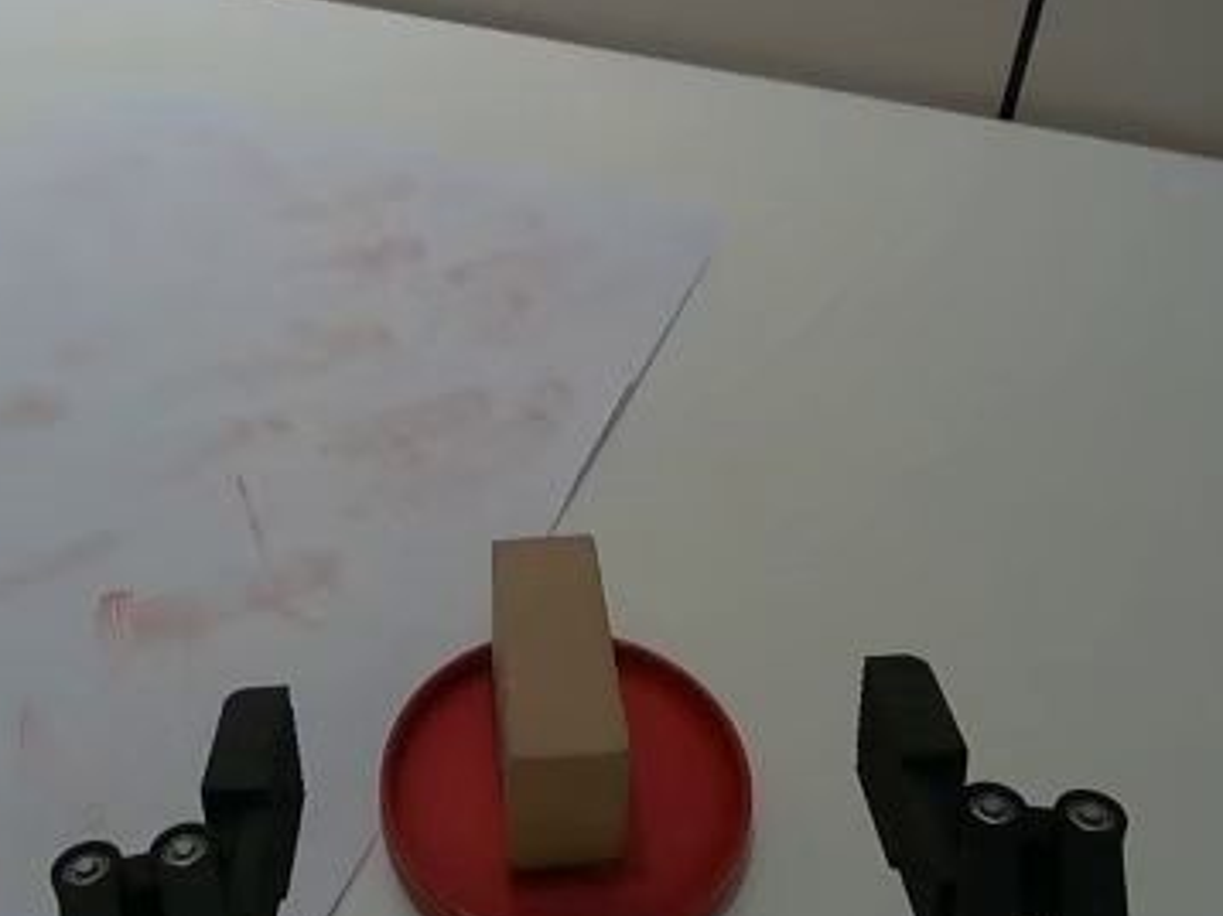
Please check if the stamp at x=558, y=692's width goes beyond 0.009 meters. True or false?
true
